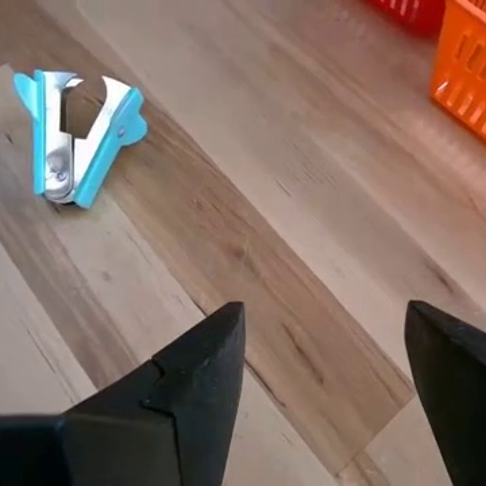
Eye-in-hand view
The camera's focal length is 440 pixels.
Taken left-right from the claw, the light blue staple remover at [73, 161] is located 9.7 centimetres to the left.
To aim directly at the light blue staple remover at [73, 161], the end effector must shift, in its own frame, up.
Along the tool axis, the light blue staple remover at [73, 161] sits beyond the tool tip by 7.8 centimetres.
